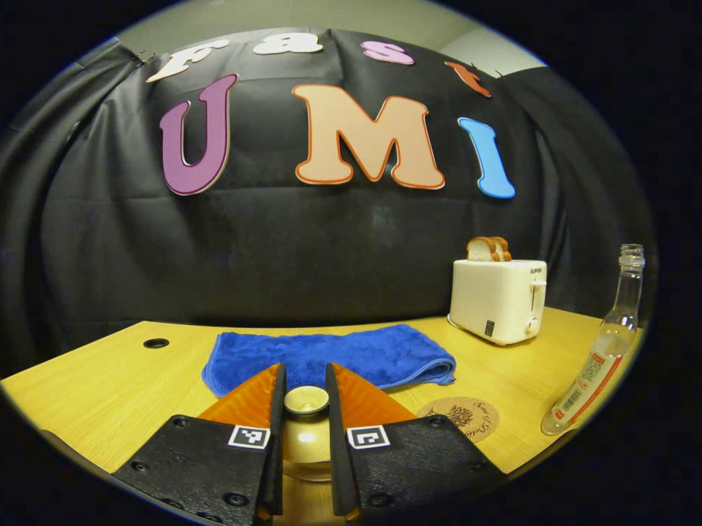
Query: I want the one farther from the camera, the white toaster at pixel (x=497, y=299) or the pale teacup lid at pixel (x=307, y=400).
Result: white toaster
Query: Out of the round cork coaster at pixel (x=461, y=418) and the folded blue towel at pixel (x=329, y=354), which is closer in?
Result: round cork coaster
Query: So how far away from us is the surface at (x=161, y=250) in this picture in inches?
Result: 15.6
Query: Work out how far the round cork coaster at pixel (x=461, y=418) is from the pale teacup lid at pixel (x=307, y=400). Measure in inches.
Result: 6.9
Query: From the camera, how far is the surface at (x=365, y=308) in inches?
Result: 19.7
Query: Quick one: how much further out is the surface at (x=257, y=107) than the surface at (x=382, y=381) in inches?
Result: 5.8
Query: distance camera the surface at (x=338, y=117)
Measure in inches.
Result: 16.1
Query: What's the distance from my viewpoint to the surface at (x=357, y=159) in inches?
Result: 16.9
